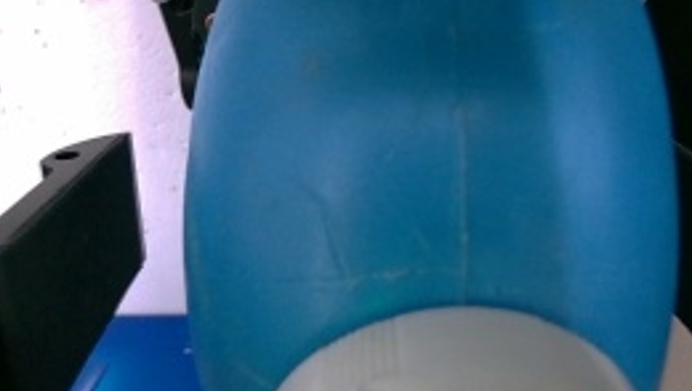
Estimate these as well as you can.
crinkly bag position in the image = not in frame
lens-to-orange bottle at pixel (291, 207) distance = no orange bottle in this image
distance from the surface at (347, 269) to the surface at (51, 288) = 4.4 centimeters
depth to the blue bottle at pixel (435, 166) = 6.0 centimeters
